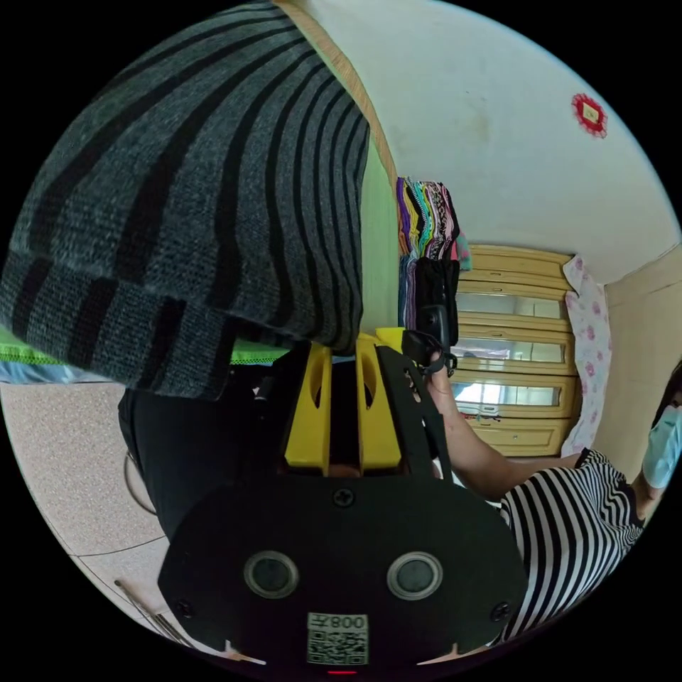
I'm checking: the point at <493, 435> further than 2 metres from the camera? No.
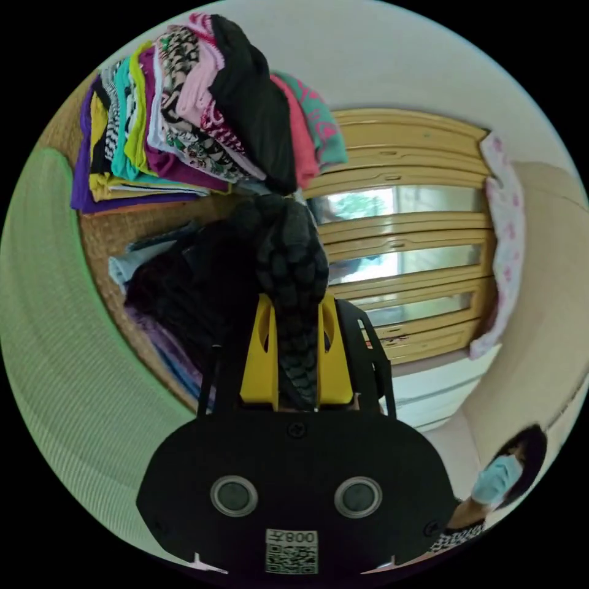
I'm checking: the point at <359, 153> further than 0.44 metres from the camera? Yes.
